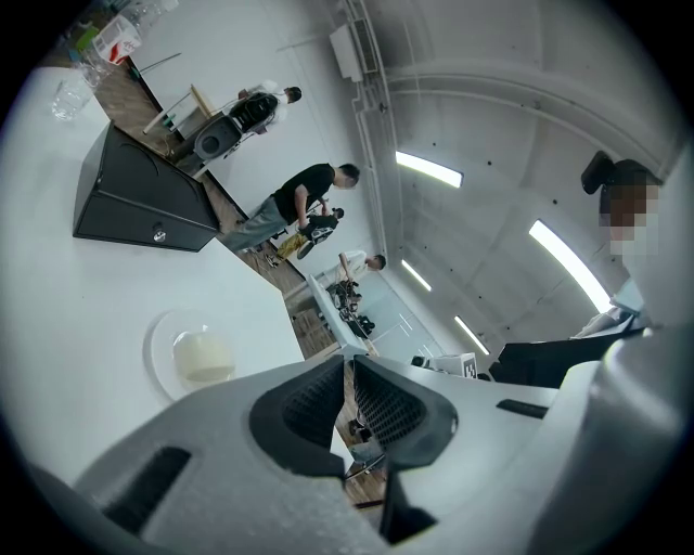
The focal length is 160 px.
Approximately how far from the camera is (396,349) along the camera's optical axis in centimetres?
420.4

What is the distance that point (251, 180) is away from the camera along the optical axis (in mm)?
2444

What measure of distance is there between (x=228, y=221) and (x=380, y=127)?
3025mm

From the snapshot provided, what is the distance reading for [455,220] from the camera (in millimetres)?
2962

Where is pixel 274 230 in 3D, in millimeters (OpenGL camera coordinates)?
(-613, 395, -1313)

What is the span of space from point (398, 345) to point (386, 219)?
3404 millimetres

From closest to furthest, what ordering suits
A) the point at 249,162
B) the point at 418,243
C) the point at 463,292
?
1. the point at 249,162
2. the point at 463,292
3. the point at 418,243

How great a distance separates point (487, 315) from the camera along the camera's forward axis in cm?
339.6

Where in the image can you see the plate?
(194,355)

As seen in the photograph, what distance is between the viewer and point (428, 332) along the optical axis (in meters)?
4.234

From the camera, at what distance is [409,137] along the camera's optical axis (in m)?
2.488

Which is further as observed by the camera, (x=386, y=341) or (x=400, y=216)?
(x=386, y=341)

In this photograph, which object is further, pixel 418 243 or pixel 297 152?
pixel 418 243

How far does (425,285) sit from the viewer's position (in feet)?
12.576

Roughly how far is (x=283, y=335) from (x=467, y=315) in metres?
5.218

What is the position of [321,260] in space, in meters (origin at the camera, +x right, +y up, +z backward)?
(-0.700, 0.437, -4.532)

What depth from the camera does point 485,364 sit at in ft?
11.664

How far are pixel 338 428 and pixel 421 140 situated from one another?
15.386 feet
